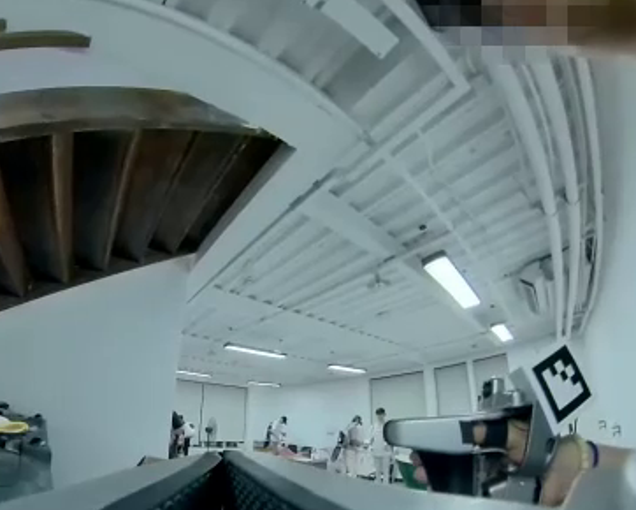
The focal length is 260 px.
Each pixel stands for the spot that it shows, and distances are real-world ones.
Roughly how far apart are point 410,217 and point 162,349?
6.954 ft

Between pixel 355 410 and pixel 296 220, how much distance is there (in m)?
4.13

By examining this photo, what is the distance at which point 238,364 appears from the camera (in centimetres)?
414.7

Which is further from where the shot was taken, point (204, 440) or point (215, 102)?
point (204, 440)

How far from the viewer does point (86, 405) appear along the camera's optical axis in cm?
97.7

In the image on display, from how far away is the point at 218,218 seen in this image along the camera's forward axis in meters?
1.87

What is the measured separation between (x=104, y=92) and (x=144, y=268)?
134.3cm

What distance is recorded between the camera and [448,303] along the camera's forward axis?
307.5 centimetres

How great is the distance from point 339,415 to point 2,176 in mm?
5521

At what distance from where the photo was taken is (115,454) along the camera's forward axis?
3.157 feet

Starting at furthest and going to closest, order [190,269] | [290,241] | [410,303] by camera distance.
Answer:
[410,303] → [290,241] → [190,269]

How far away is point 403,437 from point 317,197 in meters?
1.60

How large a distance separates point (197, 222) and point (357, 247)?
53.84 inches

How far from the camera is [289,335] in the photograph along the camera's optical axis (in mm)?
3905

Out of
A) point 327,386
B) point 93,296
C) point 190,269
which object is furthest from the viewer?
point 327,386

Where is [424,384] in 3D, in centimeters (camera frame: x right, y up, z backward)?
(220.7, -237.0, -493.6)

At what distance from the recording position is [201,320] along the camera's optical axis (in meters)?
3.36

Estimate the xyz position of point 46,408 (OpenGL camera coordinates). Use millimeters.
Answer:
(-1469, -809, -784)

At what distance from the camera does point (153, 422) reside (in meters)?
1.26

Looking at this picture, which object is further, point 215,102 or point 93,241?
point 93,241

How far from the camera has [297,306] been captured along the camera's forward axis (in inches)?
128.39

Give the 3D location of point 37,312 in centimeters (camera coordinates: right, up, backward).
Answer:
(-163.4, -25.2, -97.8)

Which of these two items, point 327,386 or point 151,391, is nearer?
point 151,391
